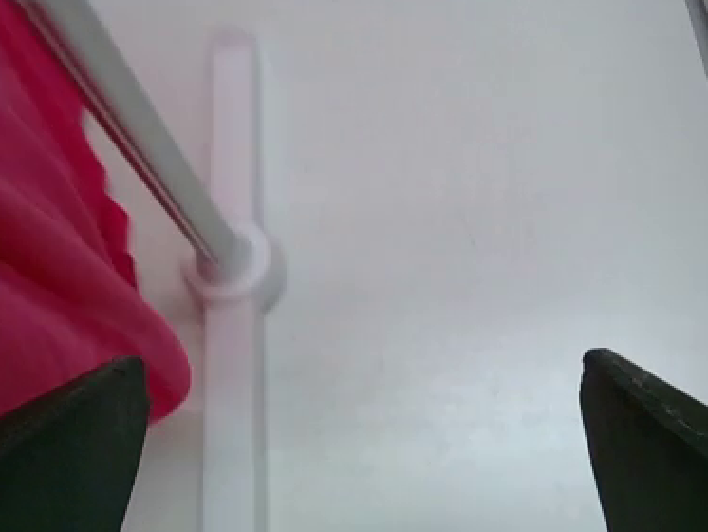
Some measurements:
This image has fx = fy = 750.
Tell me the depth offset from the point at (130, 420) to the point at (295, 101). (in cm)
=> In this image, the point at (295, 101) is behind the point at (130, 420) by roughly 39.4 cm.
